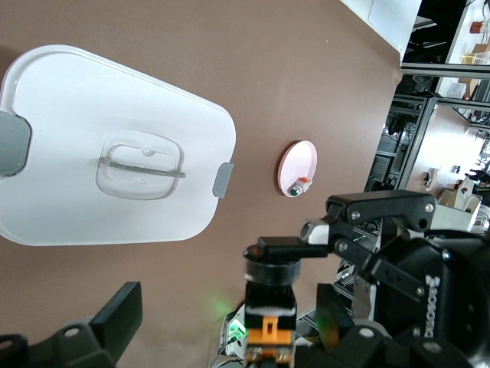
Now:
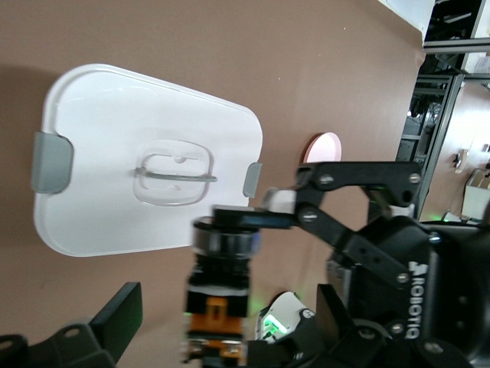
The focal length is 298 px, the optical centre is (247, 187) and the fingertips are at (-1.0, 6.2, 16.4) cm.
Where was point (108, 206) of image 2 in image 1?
[67, 194]
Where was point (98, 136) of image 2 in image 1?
[60, 120]
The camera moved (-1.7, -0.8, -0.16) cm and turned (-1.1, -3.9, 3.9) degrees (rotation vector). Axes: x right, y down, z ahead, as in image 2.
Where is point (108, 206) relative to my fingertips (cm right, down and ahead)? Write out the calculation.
Match in image 1: (67, 194)
Lens distortion: small
Without the rotation = (67, 194) rotated by (1.1, 3.9, -3.9) degrees = (94, 199)
Disparity in x = 94 - 108 = -14 px
Pixels from centre = 94 - 247 = -153 px
Depth = (focal length * move right - pixels from centre * move ahead) / disparity = (298 * (-1.7) - (-153) * (-0.16)) / (-14) = (-506.6 - 24.48) / (-14) = -531.08 / (-14) = 37.9 cm
Right of the camera: about -17.9 cm
Down from the camera: about 2.5 cm
Offset = (right, down, depth) - fingertips = (-17.9, 2.5, 37.9) - (-1.0, 6.2, 16.4) = (-16.9, -3.7, 21.5) cm
Between the fingers? no
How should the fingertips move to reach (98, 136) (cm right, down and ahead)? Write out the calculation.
Match in image 1: (60, 120)
Lens distortion: small
Without the rotation = (60, 120) rotated by (1.1, 3.9, -3.9) degrees = (82, 129)
Disparity in x = 82 - 98 = -16 px
Pixels from centre = 82 - 247 = -165 px
Depth = (focal length * move right - pixels from centre * move ahead) / disparity = (298 * (-1.7) - (-165) * (-0.16)) / (-16) = (-506.6 - 26.4) / (-16) = -533 / (-16) = 33.3 cm
Right of the camera: about -16.8 cm
Down from the camera: about -5.7 cm
Offset = (right, down, depth) - fingertips = (-16.8, -5.7, 33.3) - (-1.0, 6.2, 16.4) = (-15.8, -11.9, 16.9) cm
Between the fingers? no
